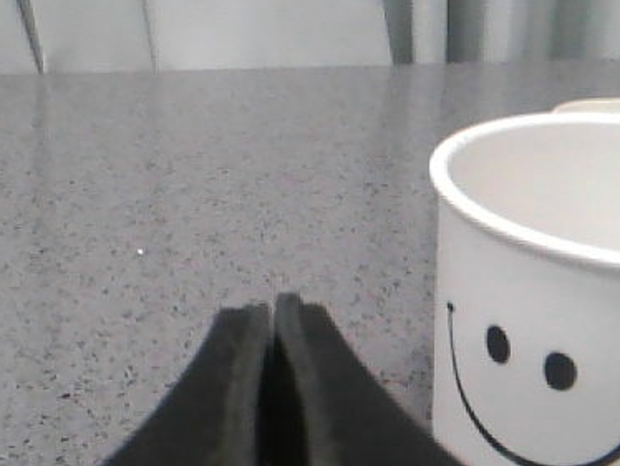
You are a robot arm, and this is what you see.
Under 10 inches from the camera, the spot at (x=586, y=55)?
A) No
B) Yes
A)
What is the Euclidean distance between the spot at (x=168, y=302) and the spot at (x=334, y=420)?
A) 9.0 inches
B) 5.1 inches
A)
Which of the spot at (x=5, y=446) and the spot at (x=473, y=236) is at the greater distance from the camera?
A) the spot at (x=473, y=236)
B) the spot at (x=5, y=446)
B)
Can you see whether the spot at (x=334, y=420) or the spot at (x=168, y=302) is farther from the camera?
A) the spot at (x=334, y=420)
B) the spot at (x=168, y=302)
B)
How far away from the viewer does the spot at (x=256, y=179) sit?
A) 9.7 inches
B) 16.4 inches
B)
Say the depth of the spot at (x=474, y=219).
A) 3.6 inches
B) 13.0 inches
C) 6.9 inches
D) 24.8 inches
C)
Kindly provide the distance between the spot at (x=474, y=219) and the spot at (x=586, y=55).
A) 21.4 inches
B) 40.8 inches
A)
